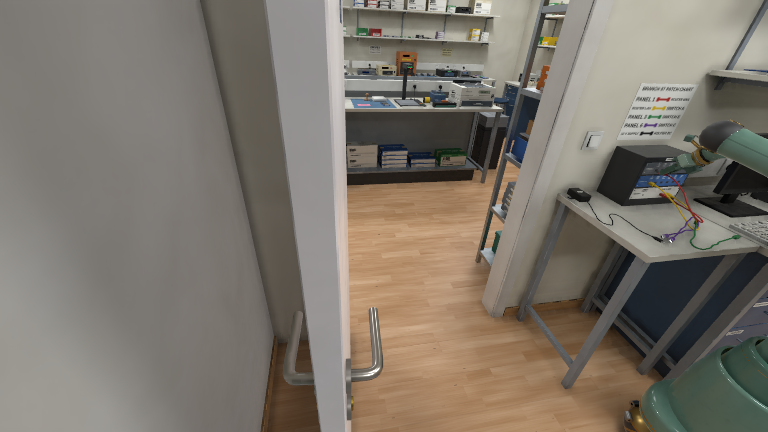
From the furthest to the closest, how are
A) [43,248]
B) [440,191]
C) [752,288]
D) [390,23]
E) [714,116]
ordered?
[390,23]
[440,191]
[714,116]
[752,288]
[43,248]

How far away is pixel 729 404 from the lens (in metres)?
1.034

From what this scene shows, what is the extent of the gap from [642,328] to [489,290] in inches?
32.47

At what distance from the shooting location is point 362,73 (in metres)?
5.048

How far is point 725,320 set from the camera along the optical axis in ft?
4.247

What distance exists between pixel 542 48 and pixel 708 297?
16.595ft

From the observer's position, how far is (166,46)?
0.672 meters

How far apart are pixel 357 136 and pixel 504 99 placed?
9.209 feet

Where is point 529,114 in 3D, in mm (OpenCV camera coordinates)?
(2396, -1672, 5029)

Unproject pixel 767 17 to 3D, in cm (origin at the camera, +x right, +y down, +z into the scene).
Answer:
(153.8, -79.6, 122.5)

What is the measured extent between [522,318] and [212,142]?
1.869m

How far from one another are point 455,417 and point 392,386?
1.039ft

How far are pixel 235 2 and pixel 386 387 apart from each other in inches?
65.18

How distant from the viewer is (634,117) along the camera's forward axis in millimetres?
1351

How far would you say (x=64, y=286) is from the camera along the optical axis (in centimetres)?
38.1

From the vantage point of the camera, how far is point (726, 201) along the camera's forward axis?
142.5cm

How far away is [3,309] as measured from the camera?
309 millimetres

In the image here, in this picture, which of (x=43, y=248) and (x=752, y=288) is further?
(x=752, y=288)

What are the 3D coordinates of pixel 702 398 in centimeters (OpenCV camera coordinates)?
(115.5, 66.2, 110.7)

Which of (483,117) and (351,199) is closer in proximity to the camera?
(351,199)

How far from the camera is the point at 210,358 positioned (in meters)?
0.806

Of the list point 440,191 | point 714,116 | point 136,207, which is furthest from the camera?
point 440,191

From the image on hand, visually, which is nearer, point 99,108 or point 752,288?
point 99,108
